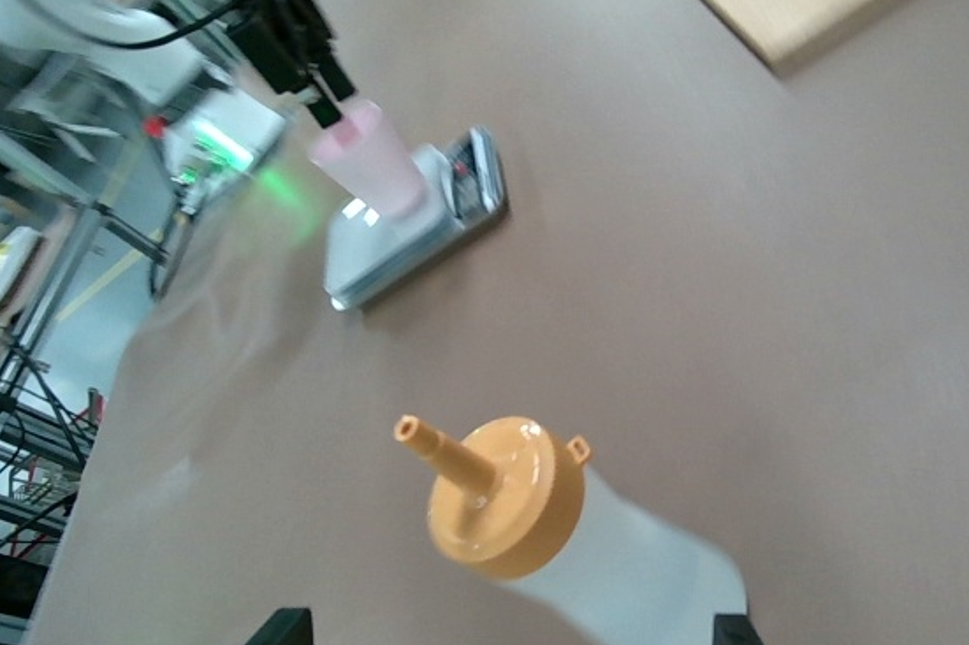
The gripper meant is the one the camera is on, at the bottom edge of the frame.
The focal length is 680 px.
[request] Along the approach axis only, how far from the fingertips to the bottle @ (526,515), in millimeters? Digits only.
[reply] 47
